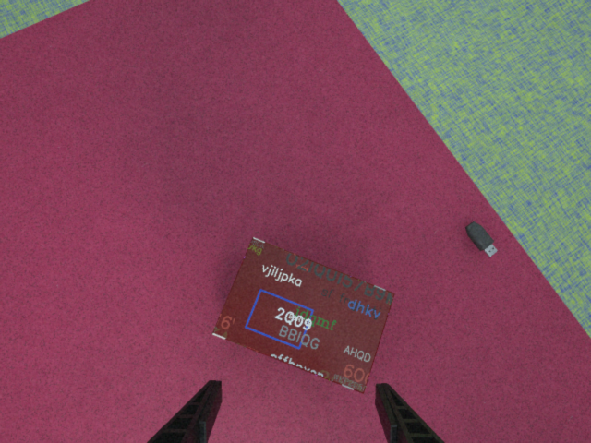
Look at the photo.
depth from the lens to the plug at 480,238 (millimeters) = 291
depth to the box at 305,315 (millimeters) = 220
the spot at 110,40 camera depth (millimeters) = 310
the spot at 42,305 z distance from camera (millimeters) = 261
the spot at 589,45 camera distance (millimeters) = 1108
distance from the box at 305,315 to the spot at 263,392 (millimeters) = 78
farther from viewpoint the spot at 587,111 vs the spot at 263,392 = spot at 587,111
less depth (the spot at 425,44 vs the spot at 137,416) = spot at 137,416
